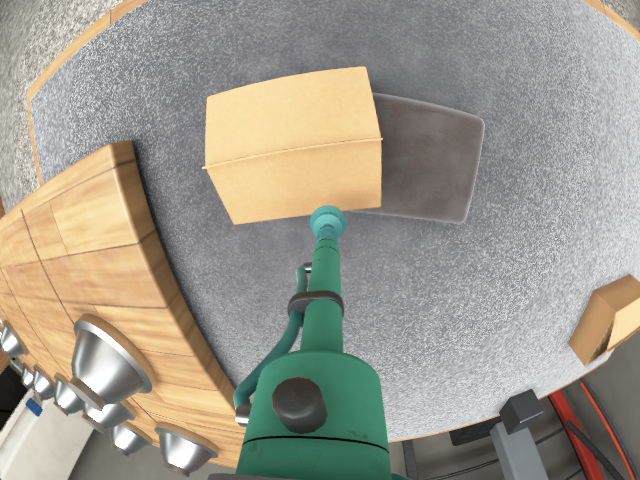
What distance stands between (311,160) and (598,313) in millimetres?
866

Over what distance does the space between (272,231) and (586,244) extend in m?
0.713

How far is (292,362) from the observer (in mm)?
70

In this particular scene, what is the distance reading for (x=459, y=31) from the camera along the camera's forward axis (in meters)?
0.252

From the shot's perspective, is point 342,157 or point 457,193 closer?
point 342,157

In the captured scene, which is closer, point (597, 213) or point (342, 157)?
point (342, 157)

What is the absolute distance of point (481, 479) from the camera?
4.504 ft

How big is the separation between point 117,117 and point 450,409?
3.765 feet

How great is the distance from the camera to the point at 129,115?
322mm

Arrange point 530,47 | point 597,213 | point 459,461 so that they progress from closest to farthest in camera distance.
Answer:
point 530,47, point 597,213, point 459,461

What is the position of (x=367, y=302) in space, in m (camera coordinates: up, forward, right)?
(-0.113, 0.452, 0.086)

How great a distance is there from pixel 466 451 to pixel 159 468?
11.497 feet

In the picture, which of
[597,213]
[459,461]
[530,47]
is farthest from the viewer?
[459,461]

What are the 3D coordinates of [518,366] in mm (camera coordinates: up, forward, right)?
(-384, 549, 603)

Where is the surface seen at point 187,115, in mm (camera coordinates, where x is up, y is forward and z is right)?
(192, 327, -204)

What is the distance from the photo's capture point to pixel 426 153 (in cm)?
31.1

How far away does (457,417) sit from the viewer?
66.7 centimetres

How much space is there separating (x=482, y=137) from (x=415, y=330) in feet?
1.248

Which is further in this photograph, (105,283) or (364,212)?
(105,283)

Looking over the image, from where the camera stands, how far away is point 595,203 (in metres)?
0.335

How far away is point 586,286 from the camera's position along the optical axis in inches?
16.74

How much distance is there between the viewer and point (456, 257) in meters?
0.406

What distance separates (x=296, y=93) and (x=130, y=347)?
0.618m
